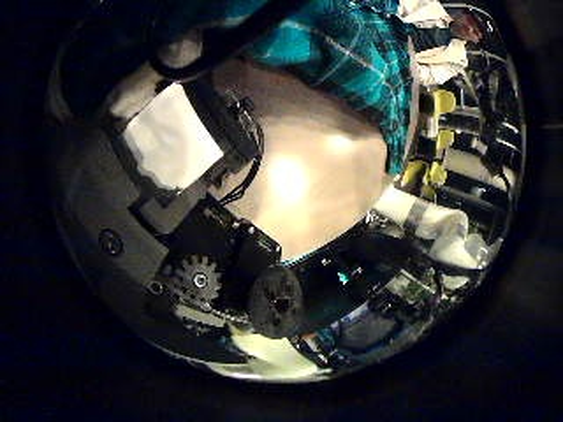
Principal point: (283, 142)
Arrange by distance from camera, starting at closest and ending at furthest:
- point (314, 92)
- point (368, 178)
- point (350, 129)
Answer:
1. point (314, 92)
2. point (350, 129)
3. point (368, 178)

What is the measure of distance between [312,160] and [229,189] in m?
0.10

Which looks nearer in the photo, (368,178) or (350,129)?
(350,129)

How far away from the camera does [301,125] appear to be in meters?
0.14

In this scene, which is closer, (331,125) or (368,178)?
(331,125)

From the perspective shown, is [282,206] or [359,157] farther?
[359,157]

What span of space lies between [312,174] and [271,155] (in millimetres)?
59

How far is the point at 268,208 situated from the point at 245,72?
0.15 metres

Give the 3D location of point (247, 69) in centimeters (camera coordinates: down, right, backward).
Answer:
(-6.8, -3.4, -11.2)

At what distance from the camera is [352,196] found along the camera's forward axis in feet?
0.66

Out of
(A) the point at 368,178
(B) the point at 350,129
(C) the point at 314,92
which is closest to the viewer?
(C) the point at 314,92

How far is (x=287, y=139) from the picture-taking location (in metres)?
0.14

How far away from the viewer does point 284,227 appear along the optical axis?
0.16 meters

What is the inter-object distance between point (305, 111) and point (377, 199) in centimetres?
26.8

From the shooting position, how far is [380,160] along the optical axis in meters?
0.22

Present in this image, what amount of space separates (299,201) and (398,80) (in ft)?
0.95

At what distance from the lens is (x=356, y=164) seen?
0.19 metres

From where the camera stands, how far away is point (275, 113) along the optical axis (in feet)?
0.43

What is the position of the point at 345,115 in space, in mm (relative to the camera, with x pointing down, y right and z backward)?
(-36, 82, -164)

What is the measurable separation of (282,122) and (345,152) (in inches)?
4.05

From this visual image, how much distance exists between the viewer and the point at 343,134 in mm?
169

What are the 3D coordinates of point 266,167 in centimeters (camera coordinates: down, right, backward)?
(2.6, -1.8, -13.6)

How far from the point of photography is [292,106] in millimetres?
135
